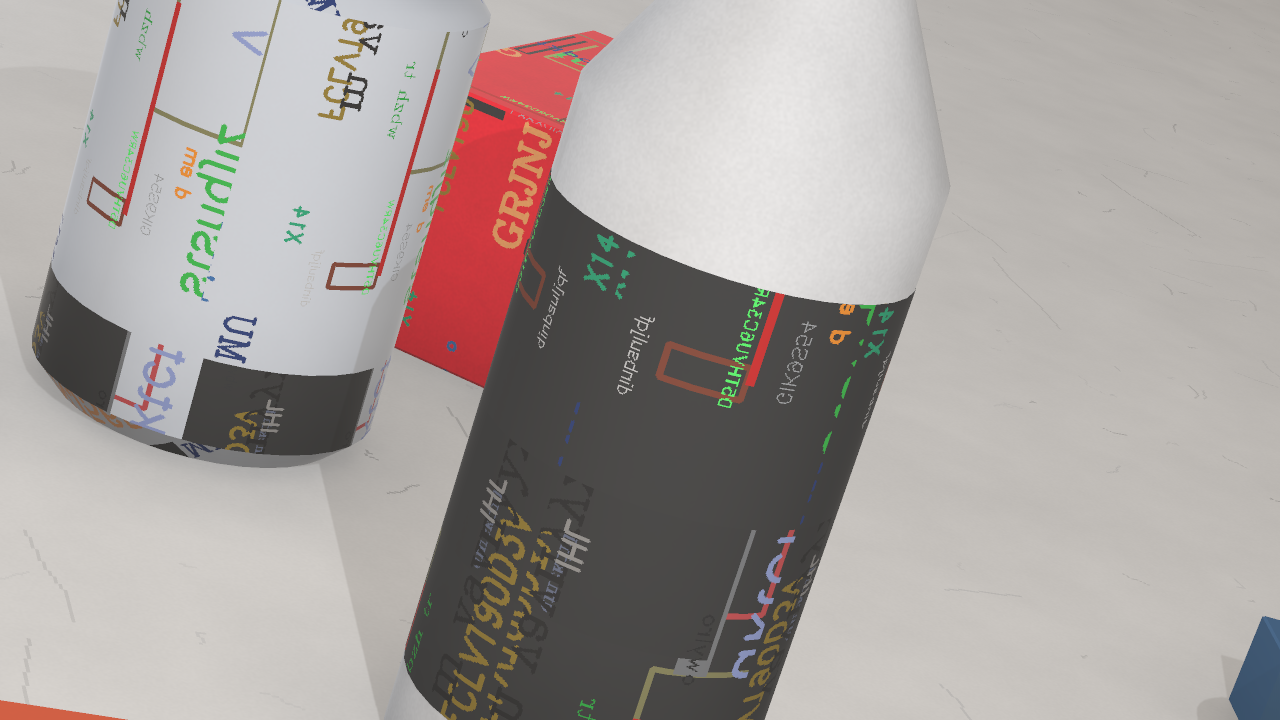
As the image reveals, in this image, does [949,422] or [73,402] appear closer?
[73,402]

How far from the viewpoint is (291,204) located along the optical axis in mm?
600

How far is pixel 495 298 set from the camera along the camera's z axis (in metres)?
0.711

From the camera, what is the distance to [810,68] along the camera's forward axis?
0.474m

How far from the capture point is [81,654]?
526 millimetres

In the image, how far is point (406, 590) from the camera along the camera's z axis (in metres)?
0.594

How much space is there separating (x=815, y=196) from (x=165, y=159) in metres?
0.180

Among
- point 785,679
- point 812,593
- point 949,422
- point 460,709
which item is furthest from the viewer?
point 949,422

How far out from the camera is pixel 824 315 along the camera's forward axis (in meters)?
0.481

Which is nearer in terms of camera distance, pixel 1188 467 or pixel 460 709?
pixel 460 709

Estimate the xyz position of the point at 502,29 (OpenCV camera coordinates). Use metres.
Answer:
(-0.051, -0.122, 1.081)

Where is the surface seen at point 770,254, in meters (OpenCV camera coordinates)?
(0.021, -0.017, 0.474)

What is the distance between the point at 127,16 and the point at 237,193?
0.147 ft

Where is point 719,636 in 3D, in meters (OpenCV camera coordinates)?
(0.014, 0.047, 0.500)

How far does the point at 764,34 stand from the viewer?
475 mm

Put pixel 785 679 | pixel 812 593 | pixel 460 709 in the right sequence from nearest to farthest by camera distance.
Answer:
pixel 460 709
pixel 785 679
pixel 812 593

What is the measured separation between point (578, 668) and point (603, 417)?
0.045 m

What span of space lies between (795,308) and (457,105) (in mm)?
162

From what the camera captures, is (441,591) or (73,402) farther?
(73,402)

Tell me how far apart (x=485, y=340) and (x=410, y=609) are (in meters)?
0.140

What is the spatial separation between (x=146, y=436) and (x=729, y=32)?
198mm

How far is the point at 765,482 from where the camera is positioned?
491 millimetres

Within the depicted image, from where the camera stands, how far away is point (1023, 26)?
141.6cm
